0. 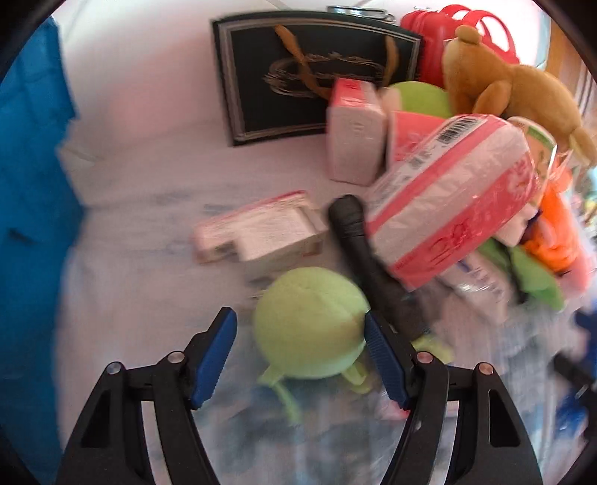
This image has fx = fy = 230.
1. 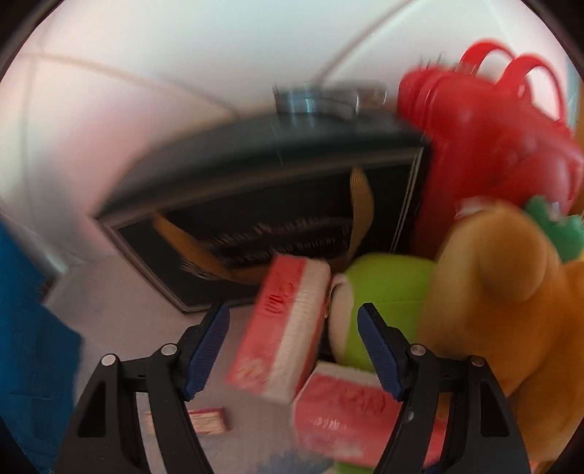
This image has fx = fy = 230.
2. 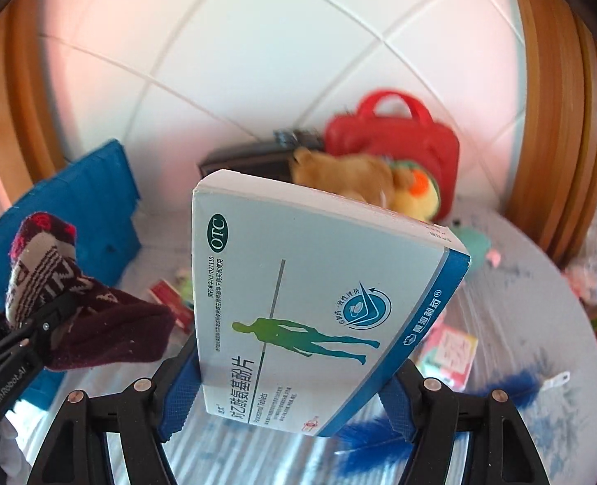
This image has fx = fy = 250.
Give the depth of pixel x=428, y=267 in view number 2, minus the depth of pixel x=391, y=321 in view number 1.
-7.2 cm
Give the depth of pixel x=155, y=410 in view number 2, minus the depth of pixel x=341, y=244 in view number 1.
-14.5 cm
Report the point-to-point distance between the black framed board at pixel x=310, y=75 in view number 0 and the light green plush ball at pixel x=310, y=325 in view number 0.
26.7 cm
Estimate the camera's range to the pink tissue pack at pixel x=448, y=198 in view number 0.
10.1 cm
